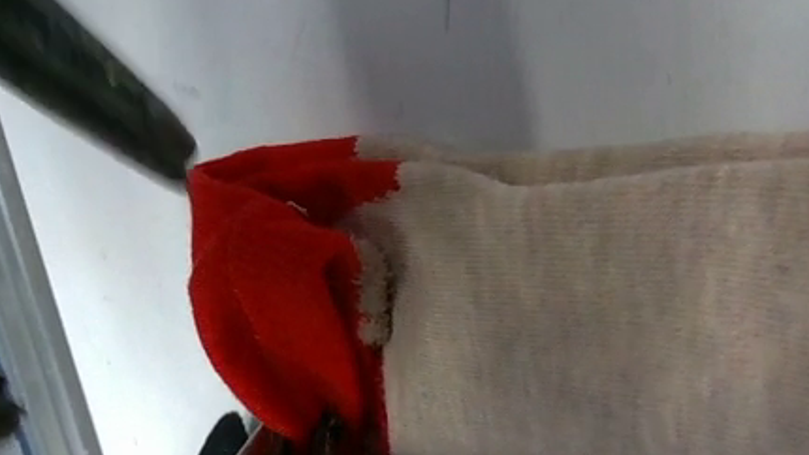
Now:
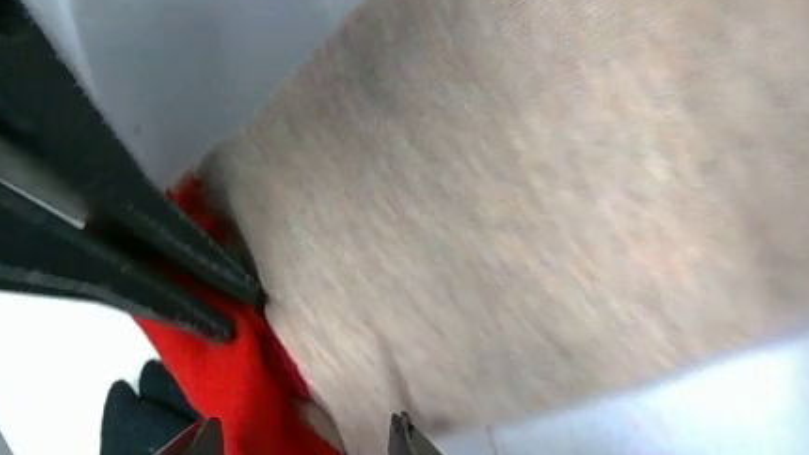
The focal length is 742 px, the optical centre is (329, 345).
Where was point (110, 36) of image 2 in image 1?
[338, 92]
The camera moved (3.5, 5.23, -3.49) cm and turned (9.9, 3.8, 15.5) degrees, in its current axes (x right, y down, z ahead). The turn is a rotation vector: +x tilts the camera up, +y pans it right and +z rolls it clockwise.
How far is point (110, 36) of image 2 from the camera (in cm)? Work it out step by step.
In image 1: (338, 92)
Lens distortion: small
Corrected for the turn = (338, 92) rotated by (-9.9, -3.8, -15.5) degrees = (241, 239)
Parallax in y = 239 − 36 = 203 px
Pixels from centre = 239 − 345 = -106 px
Depth = (focal length × move down − pixels from centre × move ahead) ÷ parallax = (742 × 5.23 − (-106) × (-3.49)) ÷ 203 = (3880.66 − 369.94) ÷ 203 = 3510.72 ÷ 203 = 17.3 cm
